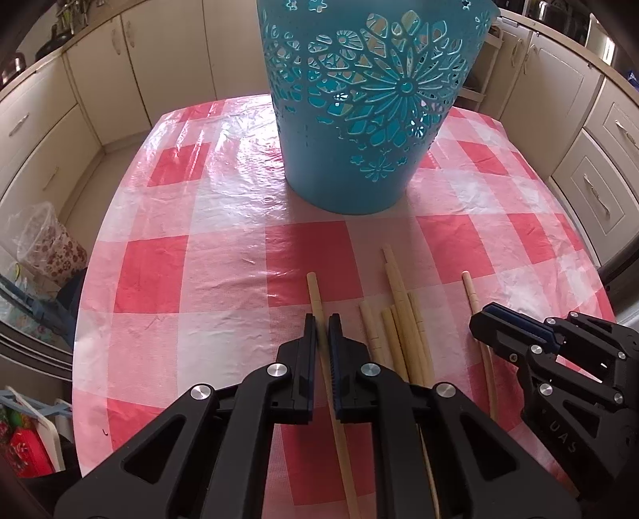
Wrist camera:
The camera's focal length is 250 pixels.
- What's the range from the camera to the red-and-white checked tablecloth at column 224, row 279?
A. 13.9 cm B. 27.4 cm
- A
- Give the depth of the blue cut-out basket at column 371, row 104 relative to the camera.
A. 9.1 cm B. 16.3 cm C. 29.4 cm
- A
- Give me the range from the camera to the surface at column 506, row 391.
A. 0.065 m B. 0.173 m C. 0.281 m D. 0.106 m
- D
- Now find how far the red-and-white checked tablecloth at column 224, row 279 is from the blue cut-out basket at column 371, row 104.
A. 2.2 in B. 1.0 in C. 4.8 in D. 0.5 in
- C
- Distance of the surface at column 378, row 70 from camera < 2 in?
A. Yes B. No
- B
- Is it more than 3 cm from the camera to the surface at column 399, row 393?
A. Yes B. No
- A
